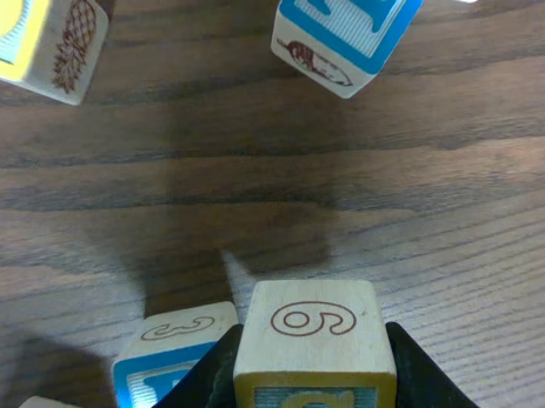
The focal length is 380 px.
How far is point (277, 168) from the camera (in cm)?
12.6
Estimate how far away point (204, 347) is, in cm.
9.9
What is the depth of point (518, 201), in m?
0.140
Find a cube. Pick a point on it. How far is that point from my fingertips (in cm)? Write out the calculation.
Where the fingertips would meet: at (305, 347), depth ~ 9.5 cm
Cube: at (314, 374), depth ~ 6.9 cm
Ahead = object depth - fingertip depth = 6.9 - 9.5 = -2.6 cm
Right of the fingertips ~ 0.2 cm
Down from the fingertips ~ -0.4 cm
Straight-line distance = sqrt(ahead**2 + right**2 + down**2) = sqrt((-2.6)**2 + 0.2**2 + (-0.4)**2) = 2.6 cm
